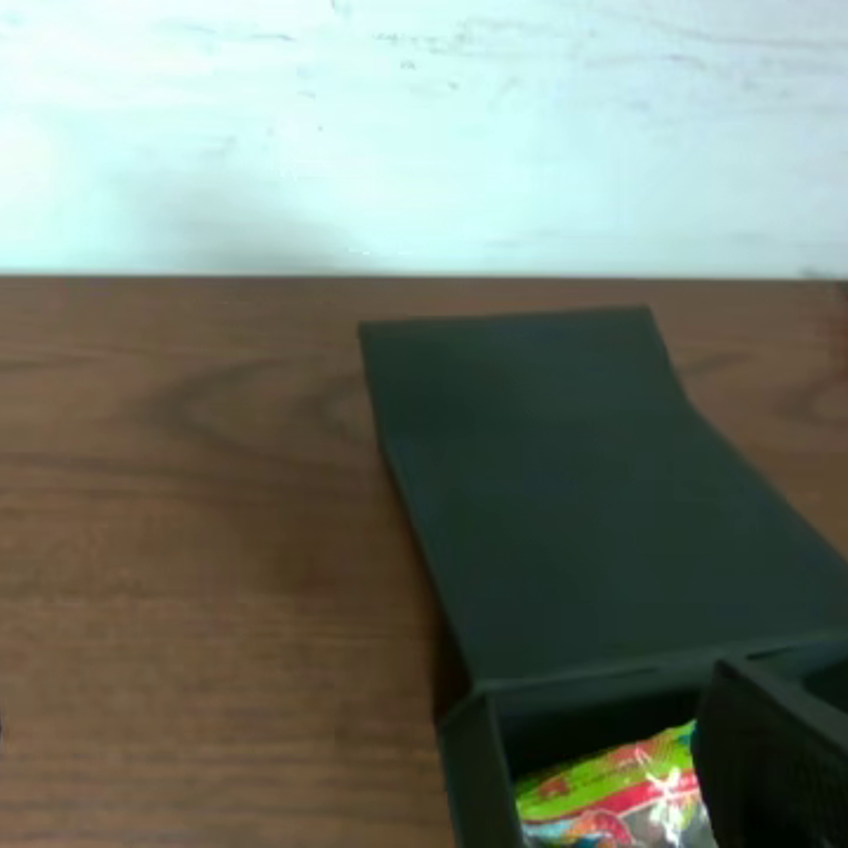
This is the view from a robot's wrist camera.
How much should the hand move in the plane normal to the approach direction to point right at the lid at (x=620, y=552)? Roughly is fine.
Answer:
Right by 0.13 meters; down by 0.14 meters
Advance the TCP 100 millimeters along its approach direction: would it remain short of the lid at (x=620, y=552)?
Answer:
Yes
